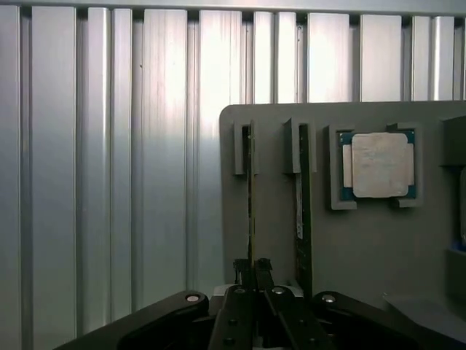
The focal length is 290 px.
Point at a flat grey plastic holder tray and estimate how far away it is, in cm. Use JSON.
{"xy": [364, 248], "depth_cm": 20.4}
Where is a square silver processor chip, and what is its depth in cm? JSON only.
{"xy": [378, 164], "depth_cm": 19.0}
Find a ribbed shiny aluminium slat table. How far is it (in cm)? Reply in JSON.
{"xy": [145, 182], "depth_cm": 20.7}
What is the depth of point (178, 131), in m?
0.21
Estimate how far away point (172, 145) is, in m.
0.21
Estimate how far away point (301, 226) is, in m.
0.19
